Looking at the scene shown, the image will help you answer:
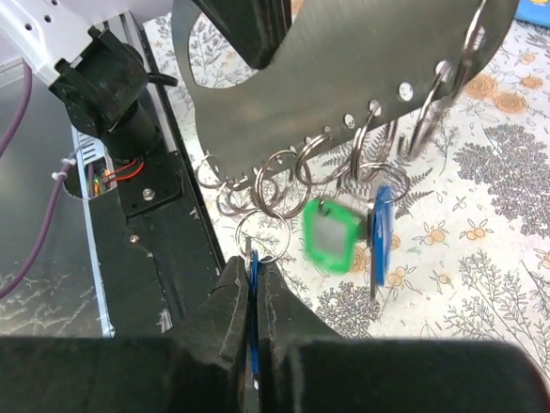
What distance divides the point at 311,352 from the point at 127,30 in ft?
2.365

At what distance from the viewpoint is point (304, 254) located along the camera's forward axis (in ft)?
1.316

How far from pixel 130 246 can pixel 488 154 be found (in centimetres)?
38.8

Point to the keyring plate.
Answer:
(343,68)

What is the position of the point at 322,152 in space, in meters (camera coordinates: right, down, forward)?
(0.015, -0.017, 0.129)

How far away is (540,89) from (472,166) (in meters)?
0.129

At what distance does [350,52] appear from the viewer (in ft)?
0.332

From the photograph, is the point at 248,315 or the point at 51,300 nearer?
the point at 248,315

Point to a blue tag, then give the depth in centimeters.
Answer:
[253,309], 9.6 centimeters

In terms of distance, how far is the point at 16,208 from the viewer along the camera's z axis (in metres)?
0.497

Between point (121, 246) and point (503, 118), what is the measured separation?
434 mm

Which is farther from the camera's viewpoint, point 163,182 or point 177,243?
point 163,182

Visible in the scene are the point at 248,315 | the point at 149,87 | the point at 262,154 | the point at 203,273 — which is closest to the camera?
the point at 248,315

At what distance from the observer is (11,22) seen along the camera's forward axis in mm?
338

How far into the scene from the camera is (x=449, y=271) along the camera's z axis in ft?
1.216

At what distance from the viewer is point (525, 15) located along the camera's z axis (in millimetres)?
501

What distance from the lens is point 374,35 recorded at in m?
0.094

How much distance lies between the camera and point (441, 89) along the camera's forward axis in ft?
0.290

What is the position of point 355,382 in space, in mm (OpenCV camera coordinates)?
(6, 14, 32)
